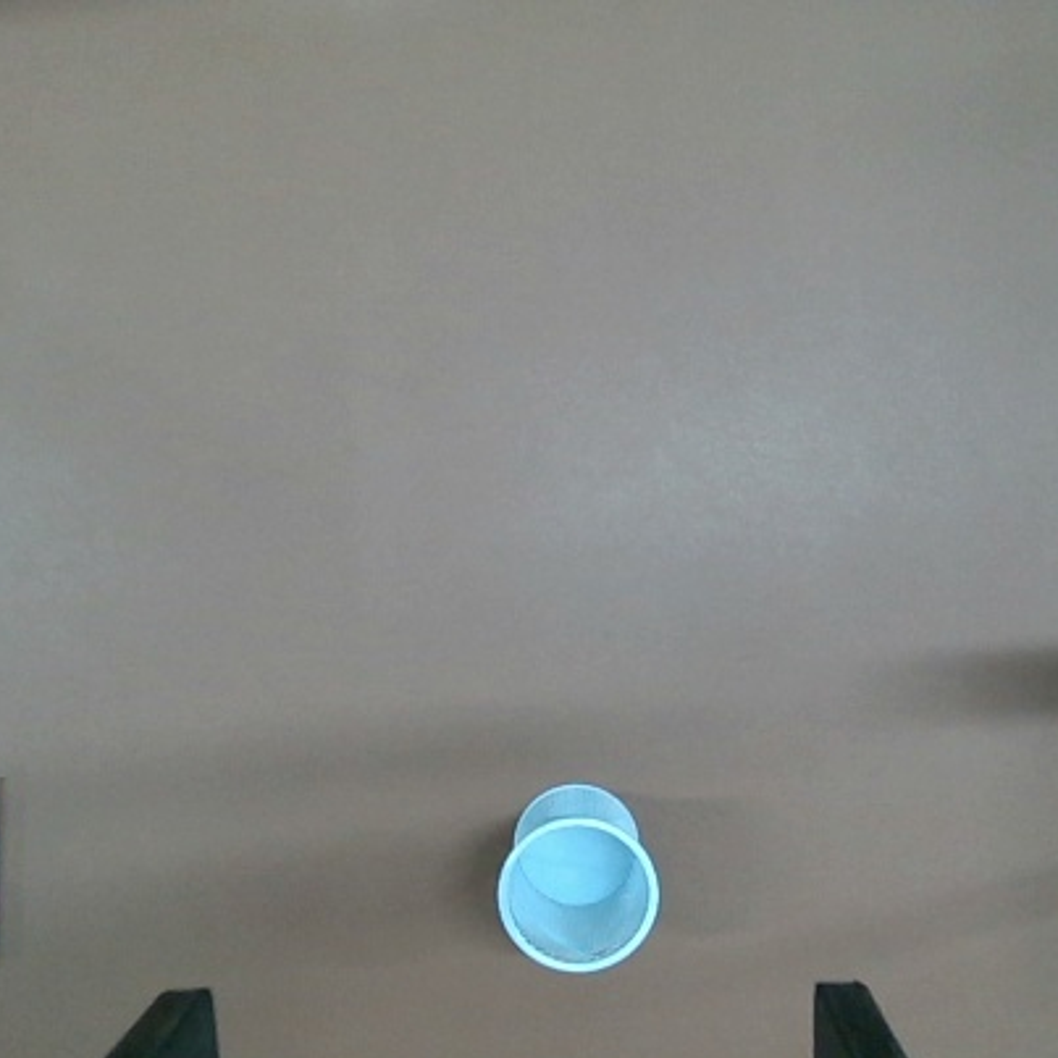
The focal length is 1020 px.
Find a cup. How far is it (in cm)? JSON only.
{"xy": [581, 880], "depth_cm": 65.3}
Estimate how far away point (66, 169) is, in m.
0.645
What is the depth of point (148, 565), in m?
0.661
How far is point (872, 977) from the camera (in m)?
0.673
